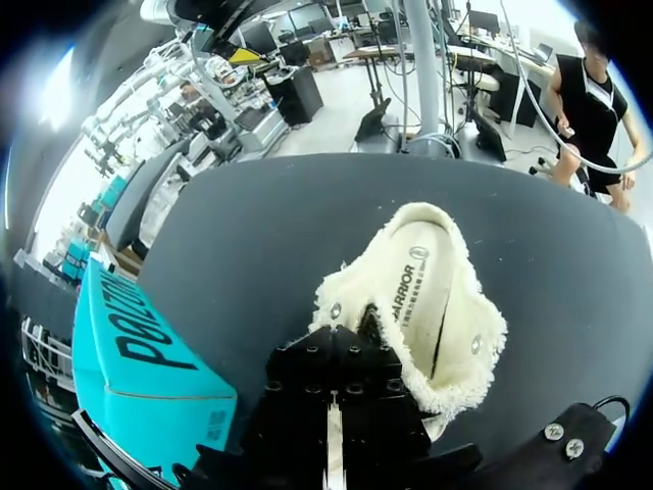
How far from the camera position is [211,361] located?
217 mm

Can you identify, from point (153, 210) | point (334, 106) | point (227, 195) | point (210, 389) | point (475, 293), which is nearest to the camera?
point (475, 293)

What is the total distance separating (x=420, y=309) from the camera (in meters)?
0.153

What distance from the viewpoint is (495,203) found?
0.665ft

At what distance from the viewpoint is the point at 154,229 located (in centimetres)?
219.5

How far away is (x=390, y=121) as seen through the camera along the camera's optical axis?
1.014 meters

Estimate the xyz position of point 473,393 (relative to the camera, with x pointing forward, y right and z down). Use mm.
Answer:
(74, 72, 72)

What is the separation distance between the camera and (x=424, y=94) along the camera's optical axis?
68.1cm

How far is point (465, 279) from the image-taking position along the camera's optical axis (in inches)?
4.70

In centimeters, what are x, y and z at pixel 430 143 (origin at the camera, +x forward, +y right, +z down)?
(88.5, 47.3, -52.9)

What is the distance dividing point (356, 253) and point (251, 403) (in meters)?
0.206

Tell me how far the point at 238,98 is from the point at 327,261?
467.9 cm

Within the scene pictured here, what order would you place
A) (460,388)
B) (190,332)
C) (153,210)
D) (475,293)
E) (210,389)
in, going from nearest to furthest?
(460,388) → (475,293) → (210,389) → (190,332) → (153,210)

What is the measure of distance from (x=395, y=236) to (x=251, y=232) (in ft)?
0.673

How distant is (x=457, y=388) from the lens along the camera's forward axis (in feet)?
0.274

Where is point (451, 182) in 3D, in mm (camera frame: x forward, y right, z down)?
(235, 150, -88)

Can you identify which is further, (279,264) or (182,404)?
(279,264)

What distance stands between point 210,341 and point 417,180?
1.115 feet

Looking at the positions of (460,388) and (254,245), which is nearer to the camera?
(460,388)

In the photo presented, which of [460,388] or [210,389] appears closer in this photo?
[460,388]

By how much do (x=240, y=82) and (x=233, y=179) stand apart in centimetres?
209.6

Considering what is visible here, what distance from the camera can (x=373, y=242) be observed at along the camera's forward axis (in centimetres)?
16.5

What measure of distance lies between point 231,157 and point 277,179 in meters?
1.942
